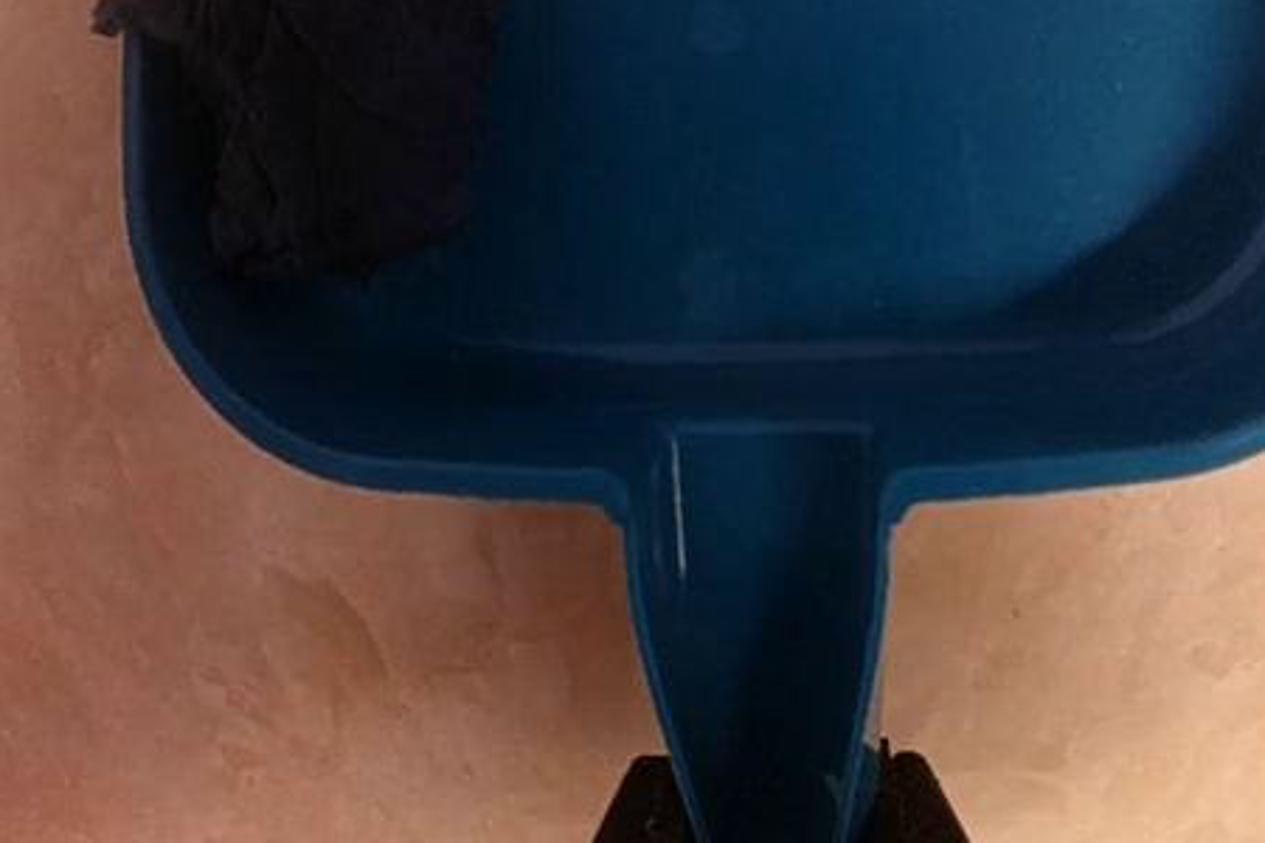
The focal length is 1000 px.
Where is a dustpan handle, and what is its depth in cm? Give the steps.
Location: (751, 526)
Opposite edges: (650, 678), (875, 678)
Size in the image = 875 − 650 = 225 px
Physical size ≈ 1.8 cm
Distance from the camera = focal length × physical size ÷ size in the image = 1000 × 1.8 ÷ 225 = 8.0 cm
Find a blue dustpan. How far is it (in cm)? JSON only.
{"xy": [976, 127], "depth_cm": 9.1}
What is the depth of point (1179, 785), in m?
0.110
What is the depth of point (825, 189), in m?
0.093
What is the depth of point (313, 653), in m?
0.118
